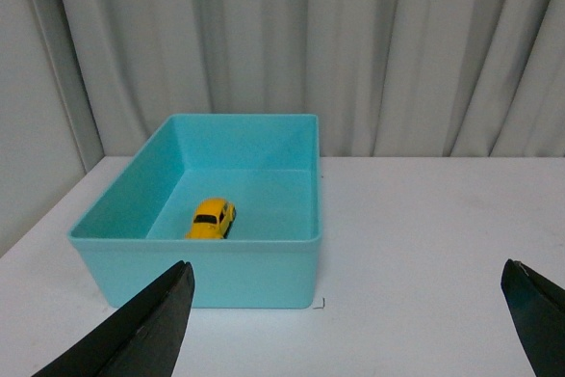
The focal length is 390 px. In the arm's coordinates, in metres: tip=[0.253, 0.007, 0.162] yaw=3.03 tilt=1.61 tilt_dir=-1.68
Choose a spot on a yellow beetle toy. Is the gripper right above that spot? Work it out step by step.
Yellow beetle toy: pixel (213, 219)
Spot straight below the gripper: below the picture
Gap right in the picture ≈ -0.120 m
Gap up in the picture ≈ 0.314 m
Picture right, in the arm's axes = (cos(yaw), sin(yaw)) = (cos(3.03), sin(3.03)) = (-0.994, 0.111)
Picture up, in the arm's axes = (-sin(yaw), cos(yaw)) = (-0.111, -0.994)
Move = gap right × picture right + gap up × picture up = -0.120 × (-0.994, 0.111) + 0.314 × (-0.111, -0.994) = (0.084, -0.325) m
Goal = tip + move = (0.253, 0.007) + (0.084, -0.325) = (0.337, -0.318) m
Length of the move = √(0.084² + (-0.325)²) = 0.336 m
Lined up (within 0.02 m)? 0.336 ≥ 0.02, so no
